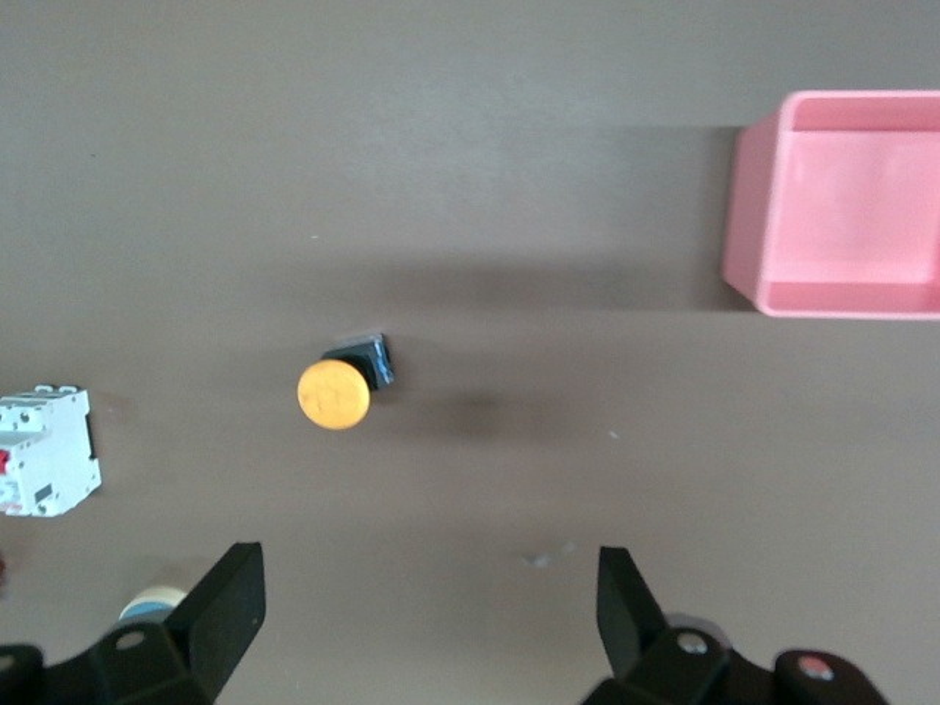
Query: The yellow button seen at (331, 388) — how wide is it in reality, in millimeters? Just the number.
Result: 38
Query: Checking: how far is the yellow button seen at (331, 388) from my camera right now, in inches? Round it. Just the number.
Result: 12
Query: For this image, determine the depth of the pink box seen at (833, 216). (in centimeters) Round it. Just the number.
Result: 35
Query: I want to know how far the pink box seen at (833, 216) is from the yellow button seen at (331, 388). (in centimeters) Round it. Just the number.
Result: 32
